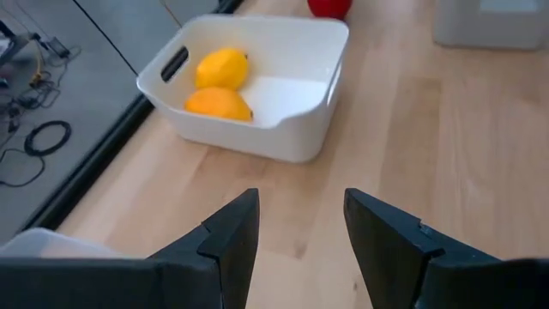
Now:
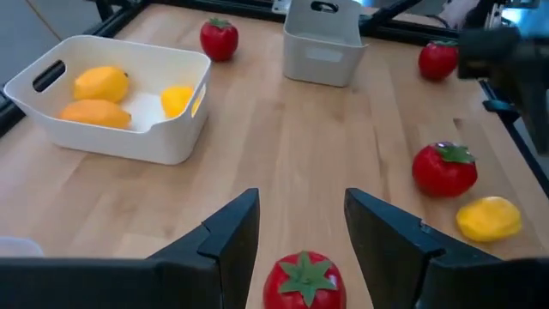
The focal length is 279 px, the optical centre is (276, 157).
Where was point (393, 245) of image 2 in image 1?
on the gripper
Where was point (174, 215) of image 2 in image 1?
[305, 230]
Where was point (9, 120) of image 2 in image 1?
[143, 111]
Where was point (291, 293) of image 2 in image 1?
out of view
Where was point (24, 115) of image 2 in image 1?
[154, 107]
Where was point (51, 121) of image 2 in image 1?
[176, 114]
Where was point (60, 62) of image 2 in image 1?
[184, 48]
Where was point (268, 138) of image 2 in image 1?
[421, 130]
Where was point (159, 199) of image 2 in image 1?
[287, 207]
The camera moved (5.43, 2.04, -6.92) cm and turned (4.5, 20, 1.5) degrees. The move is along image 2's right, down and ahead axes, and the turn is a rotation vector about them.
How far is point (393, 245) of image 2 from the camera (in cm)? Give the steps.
Match in image 1: it moves with the camera, so can't triangulate
Depth by eye ≈ 7.0 cm
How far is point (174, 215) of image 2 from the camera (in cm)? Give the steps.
Match in image 1: (305, 230)
Lens distortion: small
Corrected for the turn = (305, 230) rotated by (-4.5, -20, -1.5) degrees = (208, 257)
Shift in y = 257 − 215 = 42 px
Pixels from centre = 257 − 157 = 100 px
Depth = (focal length × move down − pixels from centre × move ahead) ÷ shift = (279 × 2.04 − 100 × (-6.92)) ÷ 42 = (569.16 − (-692)) ÷ 42 = 1261.16 ÷ 42 = 30.0 cm
